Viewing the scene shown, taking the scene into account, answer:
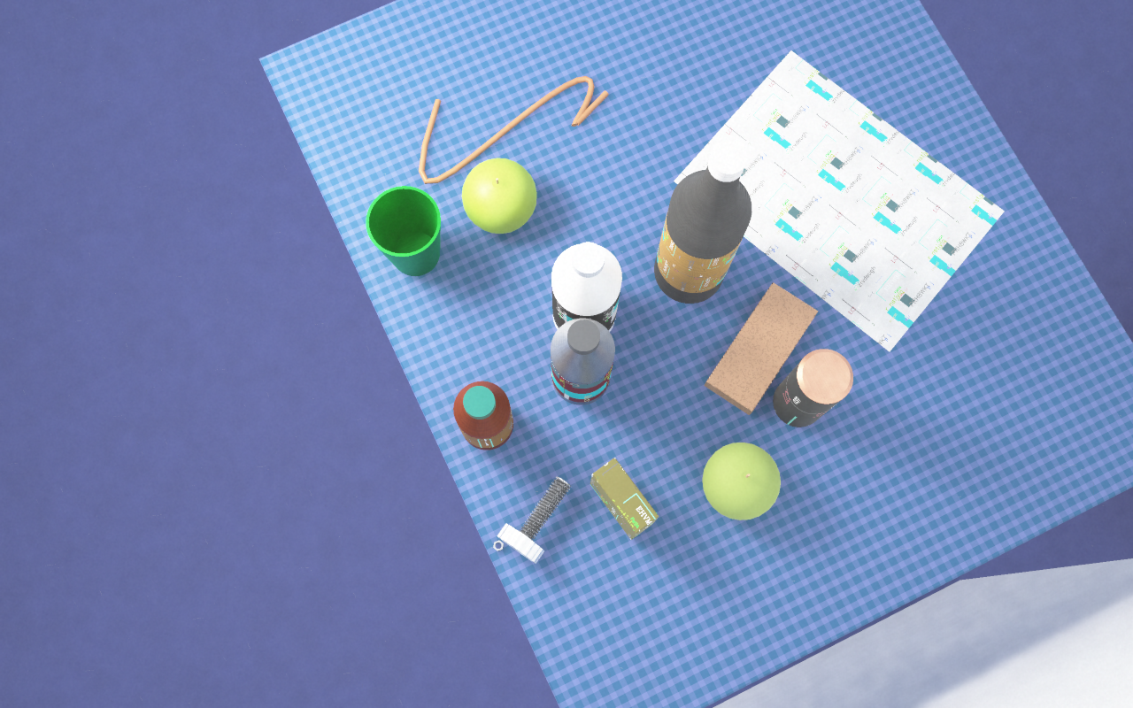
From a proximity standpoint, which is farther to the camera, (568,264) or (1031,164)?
(1031,164)

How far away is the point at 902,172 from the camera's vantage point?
1.254 meters

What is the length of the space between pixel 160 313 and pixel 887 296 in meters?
1.472

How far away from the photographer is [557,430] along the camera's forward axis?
3.884 feet

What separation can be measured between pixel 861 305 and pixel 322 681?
126.3cm

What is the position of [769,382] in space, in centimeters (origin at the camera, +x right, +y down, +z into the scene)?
(21.1, 3.0, 117.5)

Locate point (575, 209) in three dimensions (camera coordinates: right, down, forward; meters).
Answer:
(0.010, -0.159, 1.242)

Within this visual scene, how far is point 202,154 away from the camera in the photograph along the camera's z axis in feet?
7.380

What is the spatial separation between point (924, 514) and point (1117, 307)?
1256 millimetres

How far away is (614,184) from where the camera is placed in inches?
49.18

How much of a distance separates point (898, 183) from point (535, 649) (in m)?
0.637

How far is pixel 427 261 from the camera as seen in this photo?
1.176 metres

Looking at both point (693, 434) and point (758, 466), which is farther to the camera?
point (693, 434)

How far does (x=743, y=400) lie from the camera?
1.170 m

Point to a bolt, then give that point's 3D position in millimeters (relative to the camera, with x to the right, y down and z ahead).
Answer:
(535, 522), at (-31, 168, 1130)

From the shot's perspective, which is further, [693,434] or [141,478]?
[141,478]

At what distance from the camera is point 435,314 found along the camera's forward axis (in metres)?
1.213

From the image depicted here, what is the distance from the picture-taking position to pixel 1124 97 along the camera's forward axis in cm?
228.6
